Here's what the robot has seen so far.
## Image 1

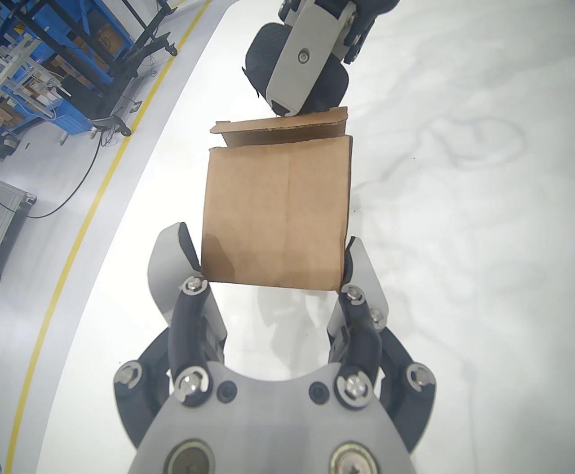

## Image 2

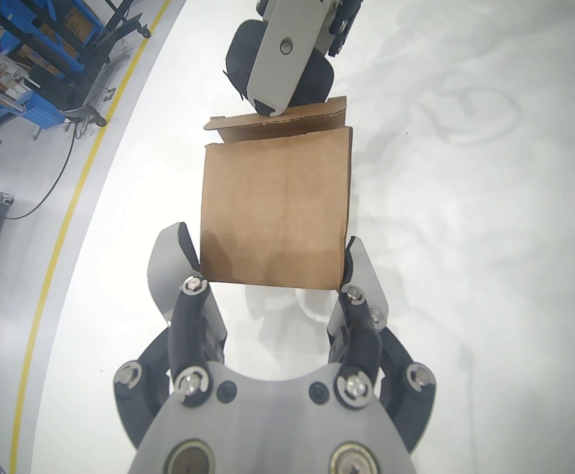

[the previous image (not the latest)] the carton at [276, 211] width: 80 millimetres
